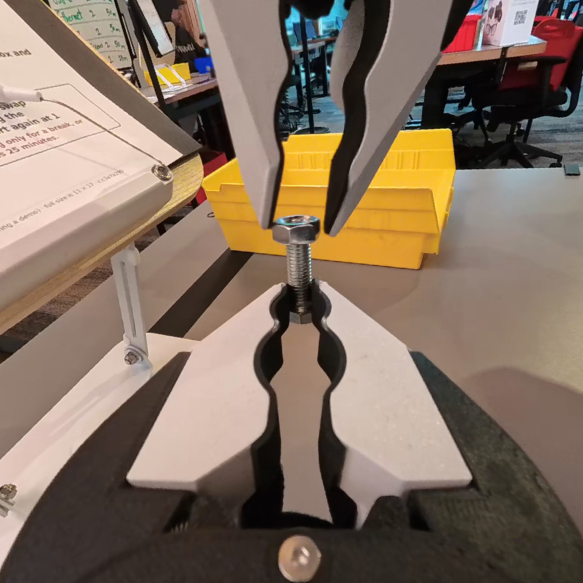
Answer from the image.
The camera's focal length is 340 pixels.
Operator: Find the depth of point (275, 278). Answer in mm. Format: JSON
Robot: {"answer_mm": 435}
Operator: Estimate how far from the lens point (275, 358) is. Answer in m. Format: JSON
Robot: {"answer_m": 0.104}
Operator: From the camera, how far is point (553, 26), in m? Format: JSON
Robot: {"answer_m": 1.755}
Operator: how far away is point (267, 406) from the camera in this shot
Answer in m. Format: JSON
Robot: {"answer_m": 0.076}
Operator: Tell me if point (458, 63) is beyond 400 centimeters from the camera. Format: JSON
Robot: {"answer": false}
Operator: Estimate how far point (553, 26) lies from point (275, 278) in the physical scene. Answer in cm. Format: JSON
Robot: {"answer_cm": 223.9}
